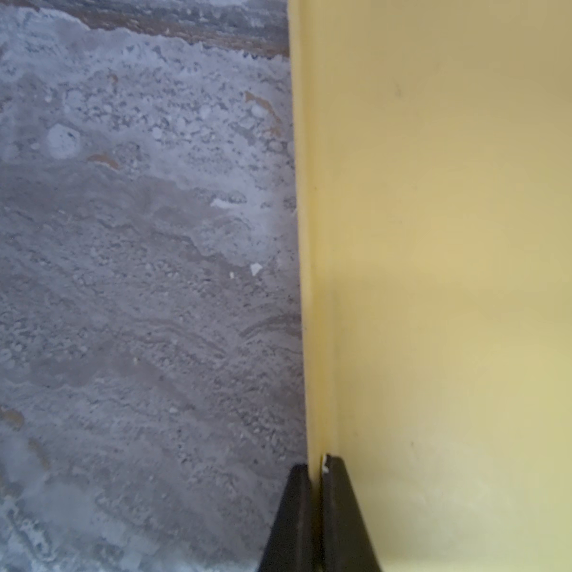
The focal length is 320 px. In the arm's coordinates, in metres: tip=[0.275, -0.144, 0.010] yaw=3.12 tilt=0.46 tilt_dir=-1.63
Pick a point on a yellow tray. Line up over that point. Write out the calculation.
Yellow tray: pixel (511, 247)
Spot straight below the gripper: (317, 471)
Gap right in the image ≈ 0.056 m
Gap up in the image ≈ 0.062 m
Image right, in the arm's axes = (cos(yaw), sin(yaw)) = (cos(3.12), sin(3.12)) = (-1.000, 0.022)
Image up, in the arm's axes = (-sin(yaw), cos(yaw)) = (-0.022, -1.000)
Move = gap right × image right + gap up × image up = 0.056 × (-1.000, 0.022) + 0.062 × (-0.022, -1.000) = (-0.057, -0.061) m
New position = tip + move = (0.275, -0.144) + (-0.057, -0.061) = (0.218, -0.205) m
Distance to move = √((-0.057)² + (-0.061)²) = 0.083 m
Lined up already (within 0.02 m)? 0.083 ≥ 0.02, so no
